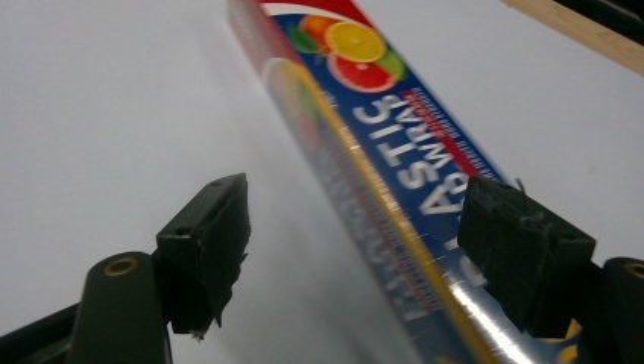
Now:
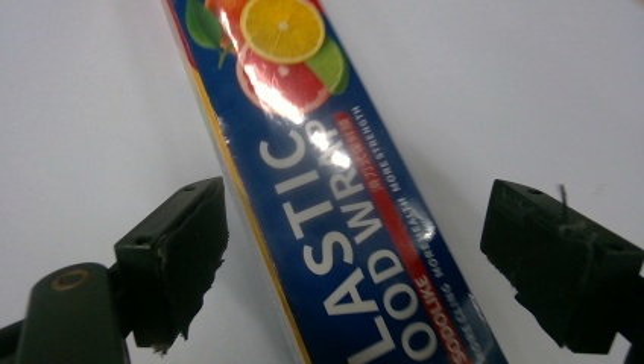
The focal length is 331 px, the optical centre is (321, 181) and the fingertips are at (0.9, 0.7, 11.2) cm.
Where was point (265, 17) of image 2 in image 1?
[343, 36]
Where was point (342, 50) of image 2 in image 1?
[398, 55]
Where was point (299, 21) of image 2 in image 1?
[366, 39]
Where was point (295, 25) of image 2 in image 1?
[363, 40]
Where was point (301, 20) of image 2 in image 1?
[367, 38]
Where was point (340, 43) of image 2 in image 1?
[395, 51]
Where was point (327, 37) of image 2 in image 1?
[386, 47]
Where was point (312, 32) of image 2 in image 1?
[375, 45]
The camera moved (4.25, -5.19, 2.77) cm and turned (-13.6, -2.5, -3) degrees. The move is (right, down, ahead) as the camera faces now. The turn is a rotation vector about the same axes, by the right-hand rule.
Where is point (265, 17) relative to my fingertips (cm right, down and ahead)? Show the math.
Same point in image 1: (343, 36)
Lens distortion: small
Without the rotation = (343, 36) rotated by (13.6, 2.5, 3) degrees = (373, -70)
Shift in x = 373 − 265 = 108 px
Pixels from centre = 373 − 321 = 52 px
Depth = (focal length × move right − pixels from centre × move ahead) / shift = (331 × 4.25 − 52 × 2.77) / 108 = (1406.75 − 144.04) / 108 = 1262.71 / 108 = 11.7 cm
Right of the camera = (x − centre x) × depth / focal length = (265 − 321) × 11.7 / 331 = -2.0 cm
Down from the camera = (y − centre y) × depth / focal length = (17 − 181) × 11.7 / 331 = -5.8 cm
Offset = (right, down, depth) − fingertips = (-2.0, -5.8, 11.7) − (0.9, 0.7, 11.2) = (-2.9, -6.5, 0.5) cm
If I closed now, would that point be between the fingertips? no
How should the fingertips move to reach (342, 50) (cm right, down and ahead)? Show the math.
Same point in image 1: (398, 55)
Lens distortion: small
Without the rotation = (398, 55) rotated by (13.6, 2.5, 3) degrees = (435, -43)
Shift in x = 435 − 342 = 93 px
Pixels from centre = 435 − 321 = 114 px
Depth = (focal length × move right − pixels from centre × move ahead) / shift = (331 × 4.25 − 114 × 2.77) / 93 = (1406.75 − 315.78) / 93 = 1090.97 / 93 = 11.7 cm
Right of the camera = (x − centre x) × depth / focal length = (342 − 321) × 11.7 / 331 = 0.7 cm
Down from the camera = (y − centre y) × depth / focal length = (50 − 181) × 11.7 / 331 = -4.6 cm
Offset = (right, down, depth) − fingertips = (0.7, -4.6, 11.7) − (0.9, 0.7, 11.2) = (-0.2, -5.3, 0.5) cm
If I closed now, would that point be between the fingertips? no
